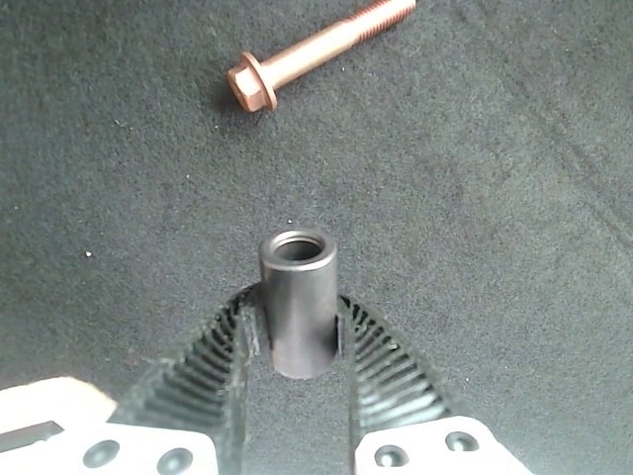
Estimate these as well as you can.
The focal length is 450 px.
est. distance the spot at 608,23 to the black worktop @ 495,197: 9 cm.
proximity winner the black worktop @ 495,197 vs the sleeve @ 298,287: The sleeve.
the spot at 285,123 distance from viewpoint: 17 cm.
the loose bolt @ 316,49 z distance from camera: 16 cm.
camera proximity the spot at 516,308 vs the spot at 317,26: The spot at 317,26.
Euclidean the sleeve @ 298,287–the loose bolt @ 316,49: 9 cm.
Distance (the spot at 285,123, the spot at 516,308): 14 cm.
